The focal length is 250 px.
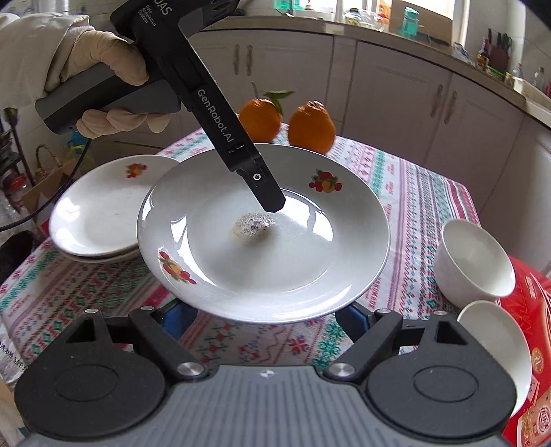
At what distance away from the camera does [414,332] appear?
0.256 ft

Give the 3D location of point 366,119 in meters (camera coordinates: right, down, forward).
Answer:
(0.400, -0.467, 0.898)

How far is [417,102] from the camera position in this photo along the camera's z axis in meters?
0.76

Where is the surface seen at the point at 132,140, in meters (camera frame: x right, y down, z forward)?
(-0.885, -0.634, 1.440)

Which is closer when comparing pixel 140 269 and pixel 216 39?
pixel 140 269

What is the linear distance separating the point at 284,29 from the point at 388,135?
595 millimetres

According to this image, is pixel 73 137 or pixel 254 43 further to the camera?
pixel 73 137

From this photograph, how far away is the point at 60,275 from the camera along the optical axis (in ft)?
0.69

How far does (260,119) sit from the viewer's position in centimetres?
39.6

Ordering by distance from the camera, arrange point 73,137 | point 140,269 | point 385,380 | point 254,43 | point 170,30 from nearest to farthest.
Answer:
point 385,380, point 170,30, point 140,269, point 254,43, point 73,137

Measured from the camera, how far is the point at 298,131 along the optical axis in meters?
0.38

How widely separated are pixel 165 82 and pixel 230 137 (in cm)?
8.1

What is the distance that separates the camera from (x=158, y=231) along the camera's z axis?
0.15 m

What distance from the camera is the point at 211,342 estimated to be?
18.6 cm

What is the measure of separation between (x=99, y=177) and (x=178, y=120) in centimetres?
111.4

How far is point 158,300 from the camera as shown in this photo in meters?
0.21

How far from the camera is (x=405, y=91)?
753mm

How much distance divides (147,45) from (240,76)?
1029 millimetres

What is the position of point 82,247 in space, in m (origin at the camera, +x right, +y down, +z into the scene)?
(-0.199, 0.013, 0.225)

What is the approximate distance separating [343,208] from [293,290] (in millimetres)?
80

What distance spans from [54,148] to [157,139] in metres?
0.73

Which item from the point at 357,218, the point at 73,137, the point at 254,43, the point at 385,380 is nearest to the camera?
the point at 385,380
